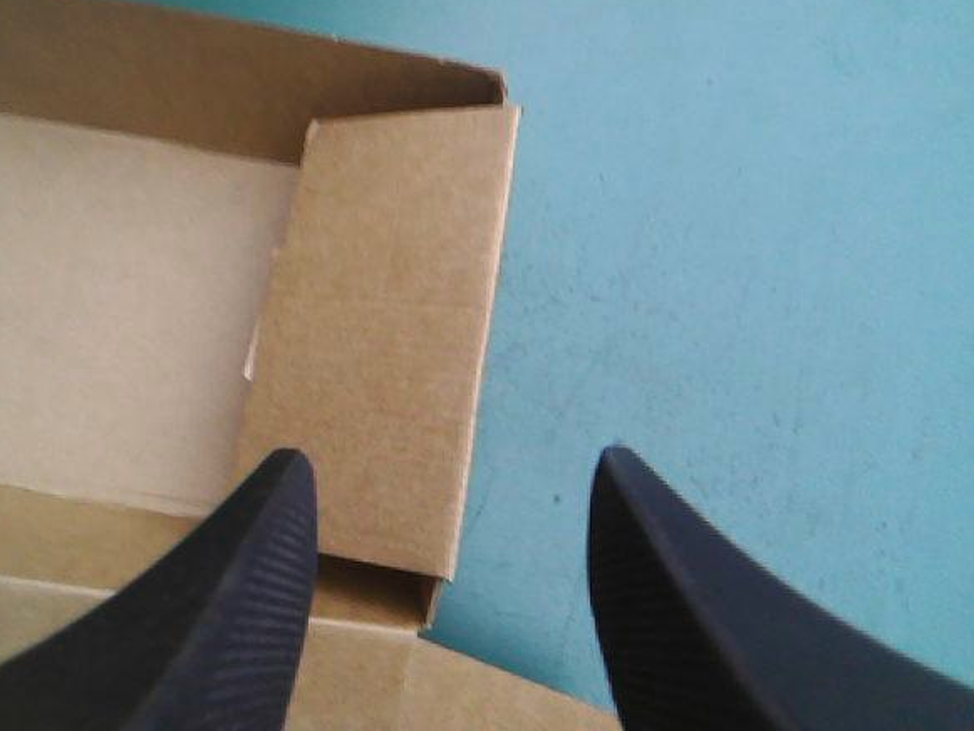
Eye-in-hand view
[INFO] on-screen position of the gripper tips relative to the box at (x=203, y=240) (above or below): Below
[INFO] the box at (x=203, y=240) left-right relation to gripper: Left
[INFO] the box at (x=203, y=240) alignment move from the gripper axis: Left: 0.11 m / down: 0.05 m
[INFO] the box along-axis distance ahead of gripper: 0.28 m
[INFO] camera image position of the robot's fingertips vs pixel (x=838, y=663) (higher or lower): Higher
